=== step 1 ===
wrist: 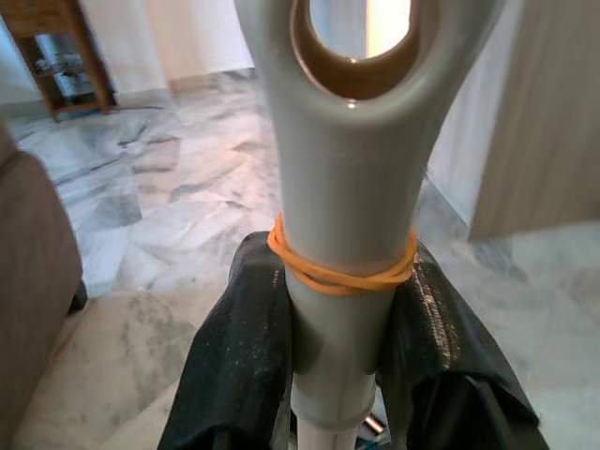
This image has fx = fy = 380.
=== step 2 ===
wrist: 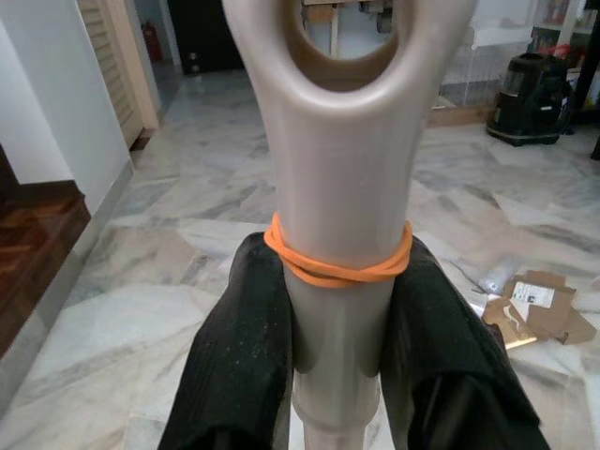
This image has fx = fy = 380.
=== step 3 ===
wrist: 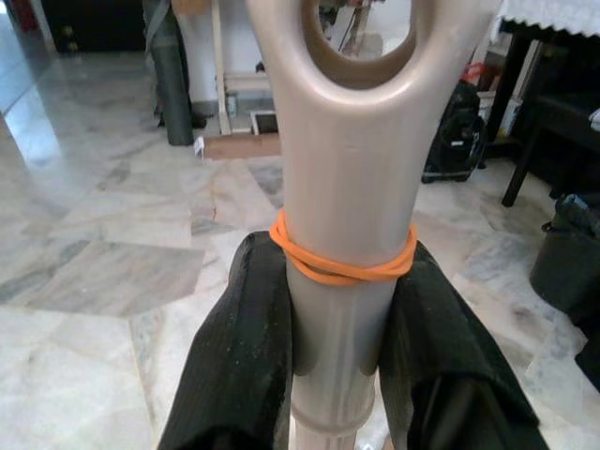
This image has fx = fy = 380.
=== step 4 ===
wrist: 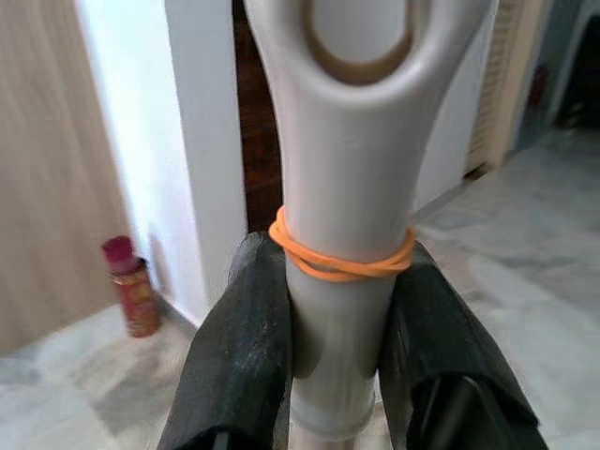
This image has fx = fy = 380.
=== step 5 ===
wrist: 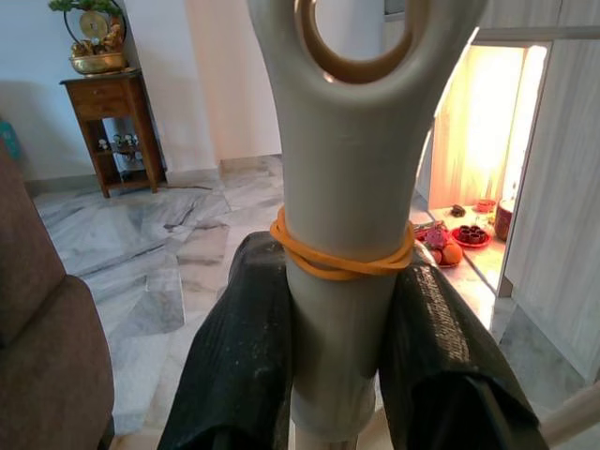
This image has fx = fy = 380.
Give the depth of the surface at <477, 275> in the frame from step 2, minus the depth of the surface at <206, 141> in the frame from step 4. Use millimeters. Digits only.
351
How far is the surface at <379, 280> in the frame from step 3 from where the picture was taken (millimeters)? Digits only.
64
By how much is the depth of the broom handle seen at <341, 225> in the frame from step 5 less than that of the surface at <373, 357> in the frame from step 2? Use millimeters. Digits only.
22
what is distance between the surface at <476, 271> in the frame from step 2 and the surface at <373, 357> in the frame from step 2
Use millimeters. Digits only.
1250
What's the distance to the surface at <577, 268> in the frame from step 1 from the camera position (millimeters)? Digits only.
1055
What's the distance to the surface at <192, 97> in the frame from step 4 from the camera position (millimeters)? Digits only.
782
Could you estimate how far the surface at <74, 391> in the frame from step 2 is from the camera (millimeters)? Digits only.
931
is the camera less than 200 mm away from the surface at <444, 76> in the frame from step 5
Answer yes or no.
Yes
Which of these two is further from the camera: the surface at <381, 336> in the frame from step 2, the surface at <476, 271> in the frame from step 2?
surface at <476, 271> in the frame from step 2
